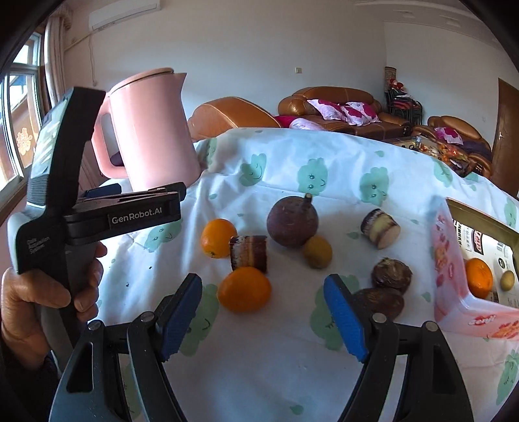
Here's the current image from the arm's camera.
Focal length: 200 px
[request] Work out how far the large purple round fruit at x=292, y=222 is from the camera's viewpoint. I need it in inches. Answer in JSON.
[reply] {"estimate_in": 6.8}
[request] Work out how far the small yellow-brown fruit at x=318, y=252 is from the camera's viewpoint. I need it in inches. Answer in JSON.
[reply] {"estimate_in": 6.5}
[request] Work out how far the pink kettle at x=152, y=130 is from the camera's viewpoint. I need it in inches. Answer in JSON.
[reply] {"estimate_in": 9.8}
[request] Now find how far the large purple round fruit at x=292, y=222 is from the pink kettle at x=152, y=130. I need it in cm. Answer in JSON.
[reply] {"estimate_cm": 25.3}
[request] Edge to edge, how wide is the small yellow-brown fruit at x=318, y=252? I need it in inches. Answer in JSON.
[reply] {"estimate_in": 1.1}
